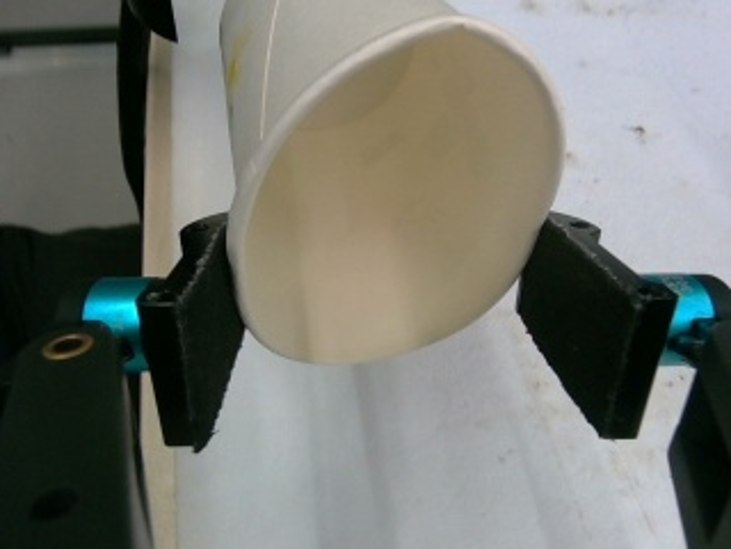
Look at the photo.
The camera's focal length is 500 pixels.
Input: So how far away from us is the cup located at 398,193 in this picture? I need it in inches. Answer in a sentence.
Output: Seen from the camera, the cup located at 398,193 lies at a depth of 4.5 in.
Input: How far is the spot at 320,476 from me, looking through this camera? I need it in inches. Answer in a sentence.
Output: The estimated depth of the spot at 320,476 from the camera is 7.2 in.
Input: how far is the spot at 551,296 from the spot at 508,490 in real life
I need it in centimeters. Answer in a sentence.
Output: The distance from the spot at 508,490 to the spot at 551,296 is 11.2 cm.
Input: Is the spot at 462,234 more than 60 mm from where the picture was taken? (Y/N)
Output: Y
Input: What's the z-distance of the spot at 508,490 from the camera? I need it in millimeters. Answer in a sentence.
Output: The range from the camera to the spot at 508,490 is 183 mm.
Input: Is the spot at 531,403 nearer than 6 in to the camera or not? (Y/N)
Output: N
